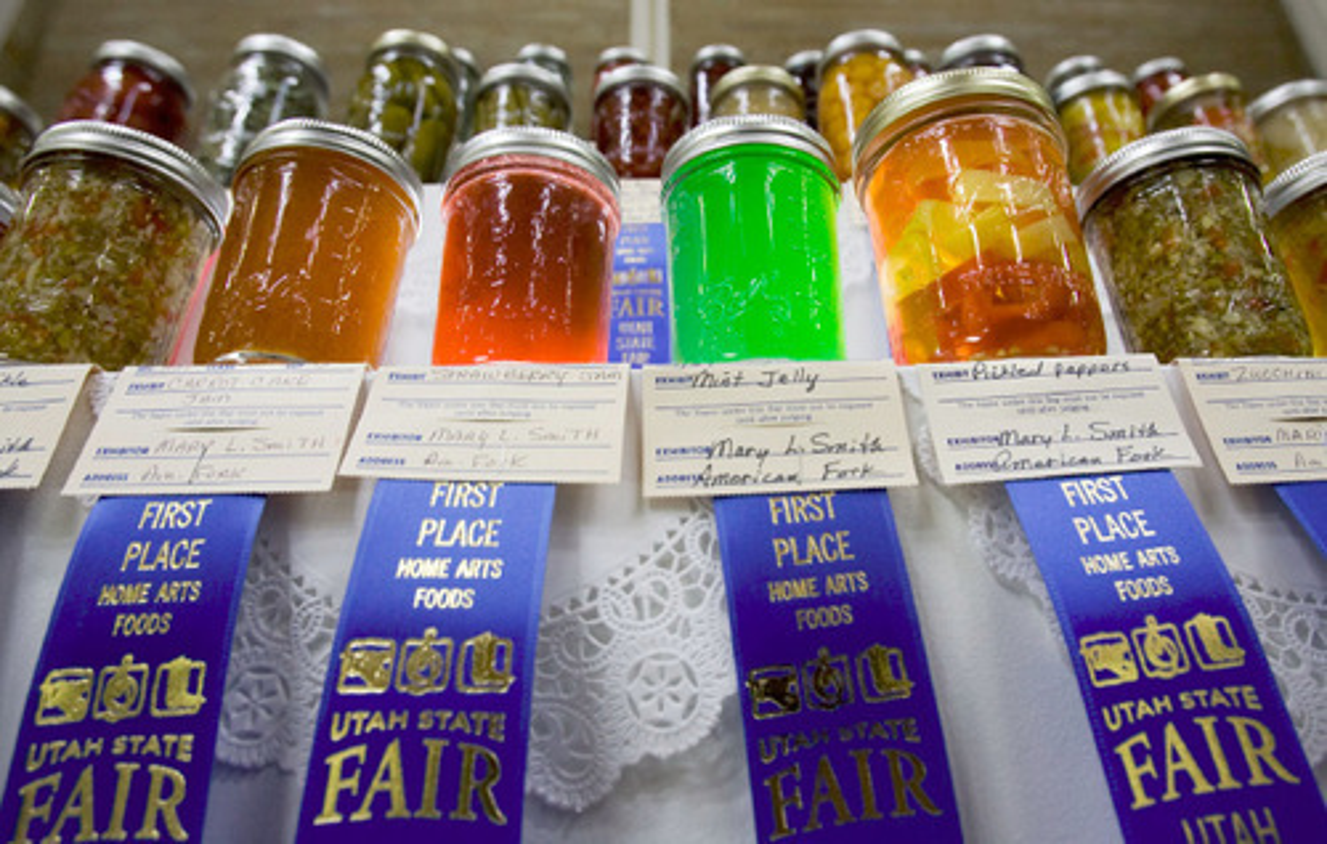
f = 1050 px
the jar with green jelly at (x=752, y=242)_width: 2.6 inches
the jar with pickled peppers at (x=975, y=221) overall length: 4.6 inches
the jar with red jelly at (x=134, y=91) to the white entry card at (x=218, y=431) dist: 14.5 inches
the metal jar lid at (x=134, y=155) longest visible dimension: 3.0 inches
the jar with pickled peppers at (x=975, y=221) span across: 3.2 inches
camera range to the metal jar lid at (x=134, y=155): 16.9 inches
